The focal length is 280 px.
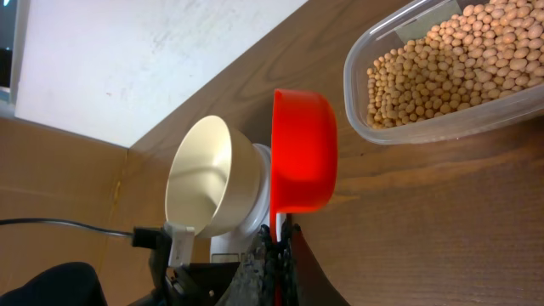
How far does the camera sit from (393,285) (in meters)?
0.244

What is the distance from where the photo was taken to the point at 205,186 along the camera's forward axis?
0.436m

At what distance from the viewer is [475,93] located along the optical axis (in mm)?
193

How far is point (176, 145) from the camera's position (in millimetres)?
717

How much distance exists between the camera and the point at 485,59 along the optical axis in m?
0.195

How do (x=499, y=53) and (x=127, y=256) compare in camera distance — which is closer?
(x=499, y=53)

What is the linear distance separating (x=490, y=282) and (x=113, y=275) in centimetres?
89.5

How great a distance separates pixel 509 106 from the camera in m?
0.162

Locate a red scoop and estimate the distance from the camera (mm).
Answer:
(303,153), 90 mm

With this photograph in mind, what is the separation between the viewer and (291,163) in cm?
9.0

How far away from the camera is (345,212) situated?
301 millimetres

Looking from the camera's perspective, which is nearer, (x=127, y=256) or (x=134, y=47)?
(x=134, y=47)

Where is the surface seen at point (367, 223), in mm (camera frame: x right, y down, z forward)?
(100, 73, 279)

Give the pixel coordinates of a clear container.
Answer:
(408,132)

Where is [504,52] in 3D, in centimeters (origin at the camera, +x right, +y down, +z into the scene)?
(15.7, -6.6, 18.3)

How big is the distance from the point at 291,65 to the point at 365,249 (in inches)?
11.93

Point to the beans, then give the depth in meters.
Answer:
(450, 59), 0.214 meters

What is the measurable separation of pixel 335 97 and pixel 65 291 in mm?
338

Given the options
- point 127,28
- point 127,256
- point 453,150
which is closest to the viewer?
point 453,150

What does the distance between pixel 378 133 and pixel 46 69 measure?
2.581 ft
